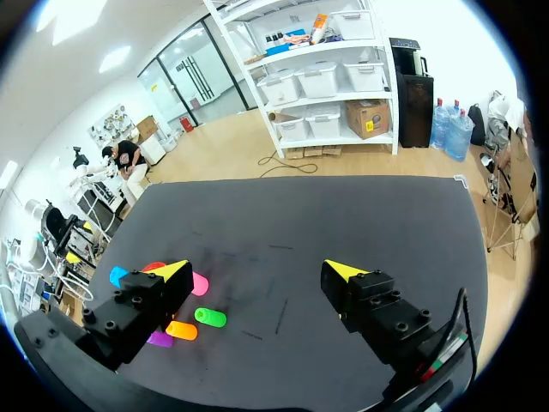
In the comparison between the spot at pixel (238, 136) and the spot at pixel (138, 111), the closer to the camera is the spot at pixel (238, 136).
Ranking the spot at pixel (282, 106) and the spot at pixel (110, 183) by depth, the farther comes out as the spot at pixel (110, 183).
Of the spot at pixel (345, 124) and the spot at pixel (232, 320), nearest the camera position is the spot at pixel (232, 320).
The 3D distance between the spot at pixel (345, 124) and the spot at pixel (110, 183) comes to 4.0 m.
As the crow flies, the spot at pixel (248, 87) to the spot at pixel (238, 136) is 1.3 m.
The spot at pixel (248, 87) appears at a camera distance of 3.0 m.
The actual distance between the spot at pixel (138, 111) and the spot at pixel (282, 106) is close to 3.9 m.
